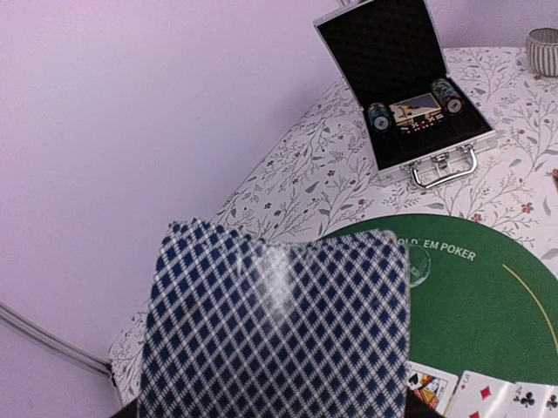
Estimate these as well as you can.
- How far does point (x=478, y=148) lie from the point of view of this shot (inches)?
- 14.8 inches.
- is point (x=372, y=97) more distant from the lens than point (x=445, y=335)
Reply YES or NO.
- YES.
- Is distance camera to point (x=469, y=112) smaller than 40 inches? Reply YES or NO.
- YES.
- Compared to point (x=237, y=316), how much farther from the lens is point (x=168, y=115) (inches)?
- 20.1 inches.
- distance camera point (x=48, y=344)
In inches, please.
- 18.2 inches.
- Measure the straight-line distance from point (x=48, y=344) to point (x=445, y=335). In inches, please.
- 28.4 inches.
